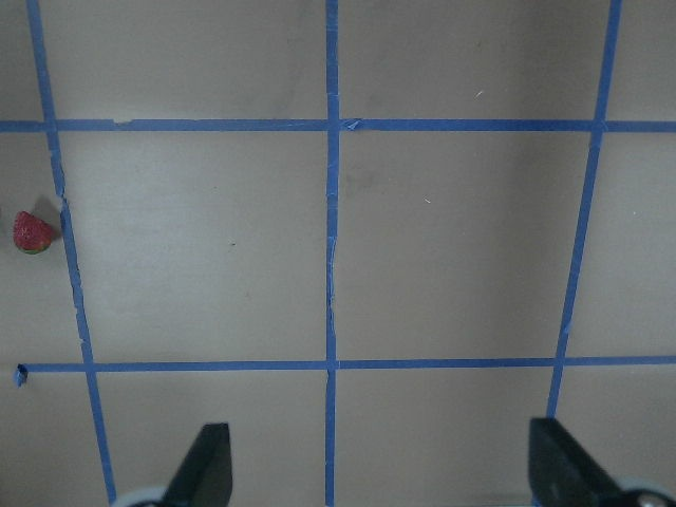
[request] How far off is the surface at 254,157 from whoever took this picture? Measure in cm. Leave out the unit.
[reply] 43
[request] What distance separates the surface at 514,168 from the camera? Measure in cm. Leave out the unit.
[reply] 44
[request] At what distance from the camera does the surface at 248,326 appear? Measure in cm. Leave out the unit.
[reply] 48
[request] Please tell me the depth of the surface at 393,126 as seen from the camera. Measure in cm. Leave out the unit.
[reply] 43
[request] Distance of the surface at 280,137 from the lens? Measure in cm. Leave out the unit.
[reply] 43
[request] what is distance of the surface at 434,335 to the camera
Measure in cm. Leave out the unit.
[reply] 49
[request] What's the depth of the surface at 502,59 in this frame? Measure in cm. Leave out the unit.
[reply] 41
